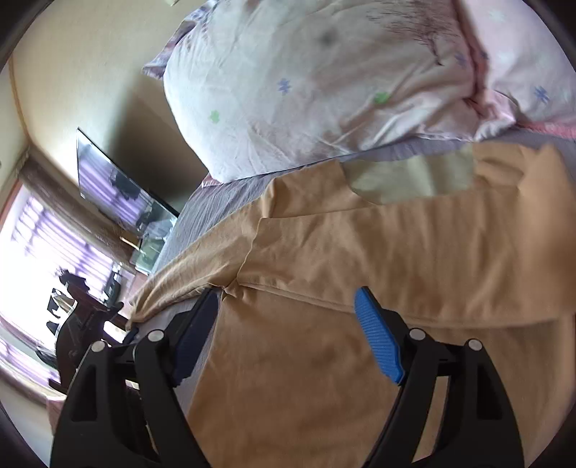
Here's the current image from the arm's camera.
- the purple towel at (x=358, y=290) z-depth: purple towel not found
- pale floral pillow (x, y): (x=324, y=83)
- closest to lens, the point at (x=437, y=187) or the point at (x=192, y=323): the point at (x=192, y=323)
